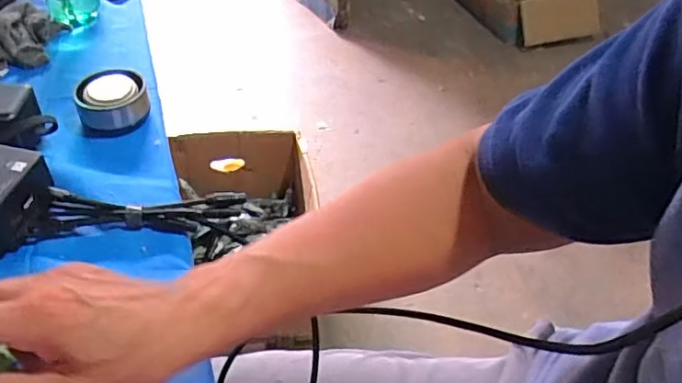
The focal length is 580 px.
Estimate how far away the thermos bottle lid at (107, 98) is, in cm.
55.4
